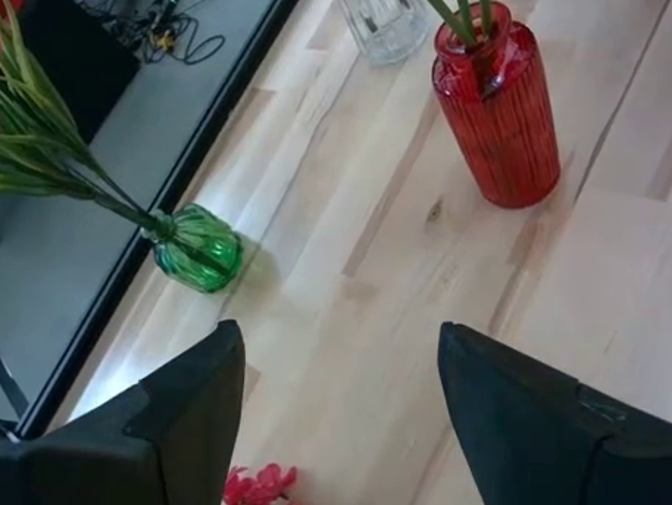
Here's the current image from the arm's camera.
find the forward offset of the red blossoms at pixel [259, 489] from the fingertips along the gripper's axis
0.138 m
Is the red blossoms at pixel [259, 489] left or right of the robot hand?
left
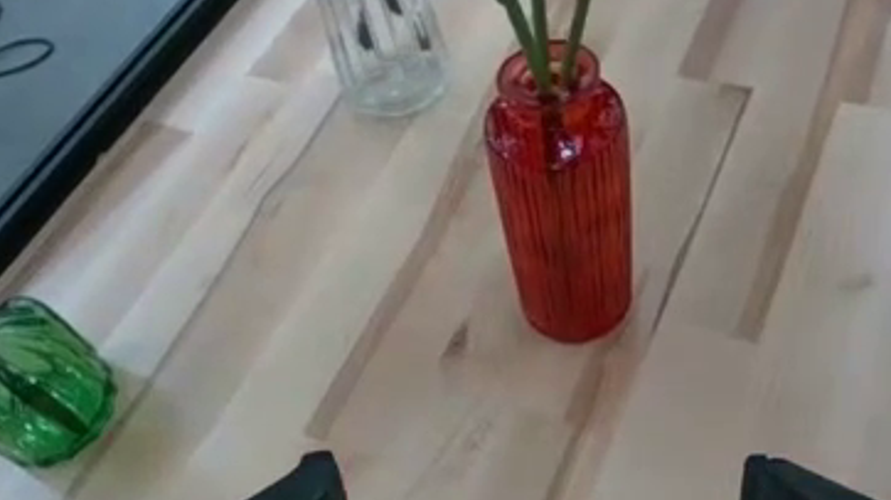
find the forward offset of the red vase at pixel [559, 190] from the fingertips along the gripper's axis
0.192 m
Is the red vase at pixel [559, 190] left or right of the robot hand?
right
